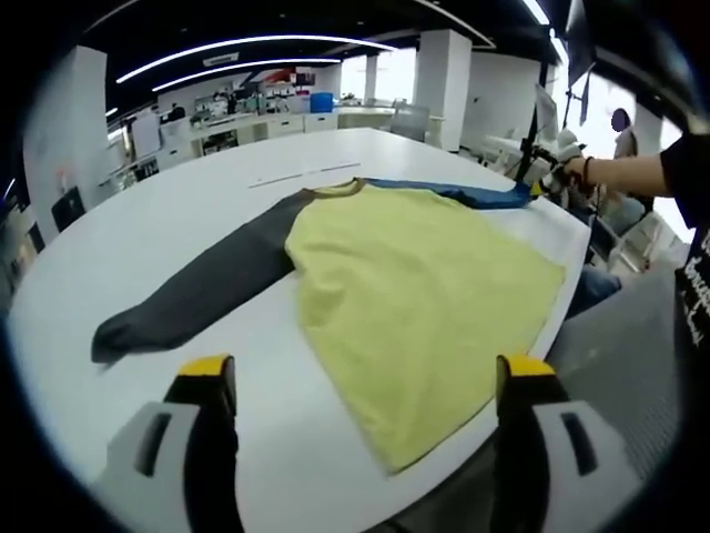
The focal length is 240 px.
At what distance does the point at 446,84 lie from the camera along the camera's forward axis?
3218 millimetres

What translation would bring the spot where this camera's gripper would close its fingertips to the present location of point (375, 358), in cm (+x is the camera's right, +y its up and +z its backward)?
(1.3, -3.4, -6.4)

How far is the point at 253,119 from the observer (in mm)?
2193

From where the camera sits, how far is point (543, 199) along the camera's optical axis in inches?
21.80

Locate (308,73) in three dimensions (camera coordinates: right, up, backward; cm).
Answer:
(-127.1, 432.3, -404.9)

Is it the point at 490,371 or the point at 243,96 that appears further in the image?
the point at 243,96

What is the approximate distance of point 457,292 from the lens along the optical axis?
0.25 metres

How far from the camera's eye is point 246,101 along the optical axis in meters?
4.24

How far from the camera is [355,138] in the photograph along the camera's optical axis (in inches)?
35.46

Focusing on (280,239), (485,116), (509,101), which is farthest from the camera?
(485,116)

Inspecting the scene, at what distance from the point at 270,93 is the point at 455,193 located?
634.6 centimetres

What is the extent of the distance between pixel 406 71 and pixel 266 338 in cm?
611.7

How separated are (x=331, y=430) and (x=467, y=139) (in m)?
5.71

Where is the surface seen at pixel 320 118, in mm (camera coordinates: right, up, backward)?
(-474, 1540, -2179)

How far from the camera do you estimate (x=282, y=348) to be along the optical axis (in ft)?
0.63

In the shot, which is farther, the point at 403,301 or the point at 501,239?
the point at 501,239

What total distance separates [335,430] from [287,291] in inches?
6.03

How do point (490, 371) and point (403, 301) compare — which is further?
point (403, 301)

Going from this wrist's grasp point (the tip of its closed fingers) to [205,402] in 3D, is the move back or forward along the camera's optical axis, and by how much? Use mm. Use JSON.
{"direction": "back", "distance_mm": 65}

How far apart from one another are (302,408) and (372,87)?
22.687 ft

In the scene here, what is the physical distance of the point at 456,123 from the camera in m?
3.85

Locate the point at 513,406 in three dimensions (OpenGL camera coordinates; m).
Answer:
(0.058, -0.057, -0.063)

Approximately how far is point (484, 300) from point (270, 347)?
0.23 m

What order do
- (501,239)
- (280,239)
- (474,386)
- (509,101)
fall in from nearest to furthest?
(474,386) → (280,239) → (501,239) → (509,101)

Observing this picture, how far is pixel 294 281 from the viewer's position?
0.840 feet

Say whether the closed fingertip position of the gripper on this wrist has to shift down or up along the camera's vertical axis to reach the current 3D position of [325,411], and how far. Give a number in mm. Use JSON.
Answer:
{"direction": "down", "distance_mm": 65}

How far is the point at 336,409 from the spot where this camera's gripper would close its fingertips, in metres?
0.07
